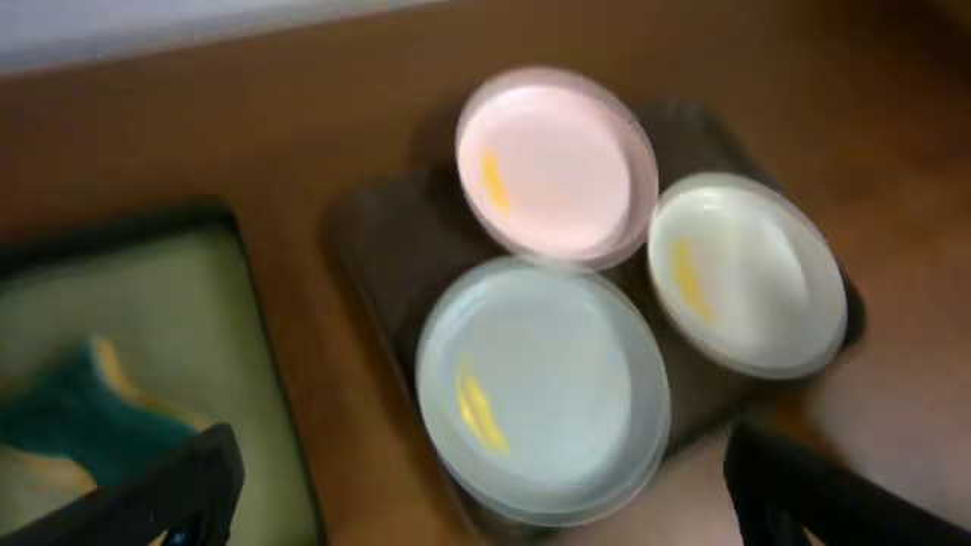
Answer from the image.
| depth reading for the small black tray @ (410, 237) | 41 centimeters |
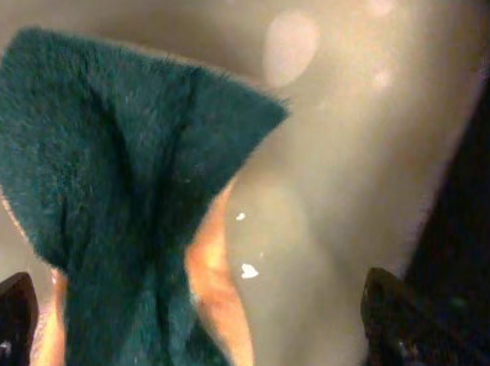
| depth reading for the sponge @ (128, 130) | 9 centimeters |
